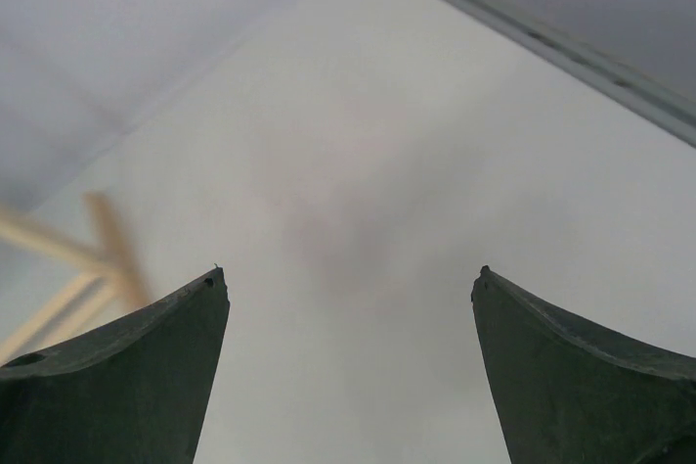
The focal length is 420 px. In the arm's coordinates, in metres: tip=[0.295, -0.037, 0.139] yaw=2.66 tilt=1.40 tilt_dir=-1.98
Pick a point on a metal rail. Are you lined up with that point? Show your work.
Metal rail: at (622, 87)
Spot straight below the gripper: (436, 353)
Offset right in the picture ≈ 0.150 m
Offset up in the picture ≈ 0.174 m
Picture right, in the arm's axes = (cos(yaw), sin(yaw)) = (cos(2.66), sin(2.66)) = (-0.886, 0.463)
Picture up, in the arm's axes = (-sin(yaw), cos(yaw)) = (-0.463, -0.886)
Move = offset right * picture right + offset up * picture up = 0.150 * (-0.886, 0.463) + 0.174 * (-0.463, -0.886) = (-0.213, -0.085) m
Target = tip + move = (0.295, -0.037) + (-0.213, -0.085) = (0.082, -0.122) m
Length of the move = sqrt((-0.213)^2 + (-0.085)^2) = 0.229 m
Lined up (within 0.02 m)? 0.229 >= 0.02, so no
